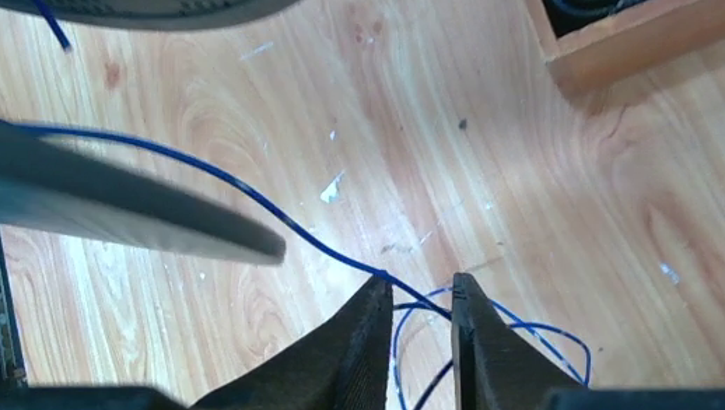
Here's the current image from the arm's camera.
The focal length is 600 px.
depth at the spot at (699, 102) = 22.6 cm
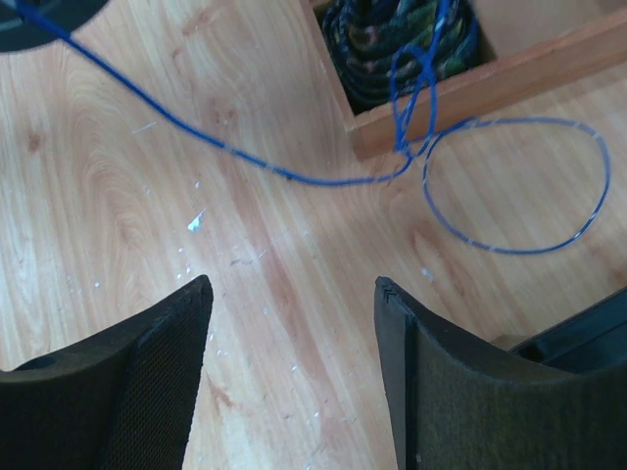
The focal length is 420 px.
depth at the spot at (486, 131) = 26.2 cm
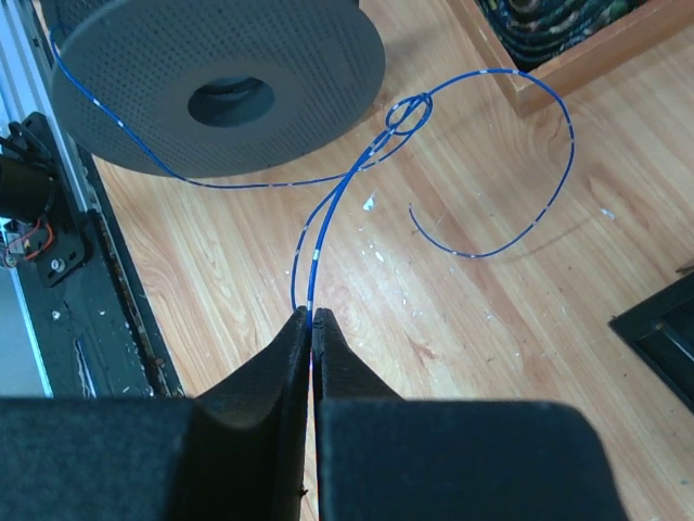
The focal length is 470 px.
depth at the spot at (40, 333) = 47.6 cm
